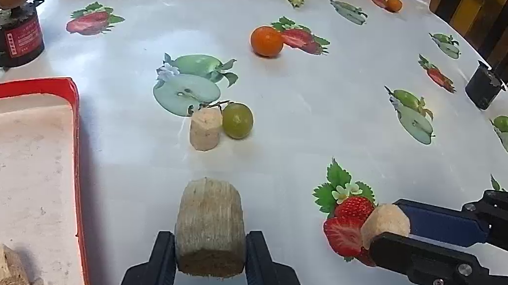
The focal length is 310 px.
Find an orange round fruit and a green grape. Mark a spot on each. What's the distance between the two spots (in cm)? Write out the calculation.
Orange round fruit: pixel (267, 41), depth ≈ 30.4 cm
Green grape: pixel (237, 120), depth ≈ 23.6 cm
Gap across the image ≈ 10.4 cm
Depth gap = 30.4 - 23.6 = 6.8 cm
Distance = sqrt(gap across the image^2 + depth gap^2) = sqrt(10.4^2 + 6.8^2) = 12.4 cm
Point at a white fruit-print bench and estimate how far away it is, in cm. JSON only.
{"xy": [323, 134], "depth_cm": 26.4}
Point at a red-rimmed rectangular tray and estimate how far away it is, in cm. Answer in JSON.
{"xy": [75, 184], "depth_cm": 17.5}
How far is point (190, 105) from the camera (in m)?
0.26
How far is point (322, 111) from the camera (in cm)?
28.3
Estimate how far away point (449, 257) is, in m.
0.10
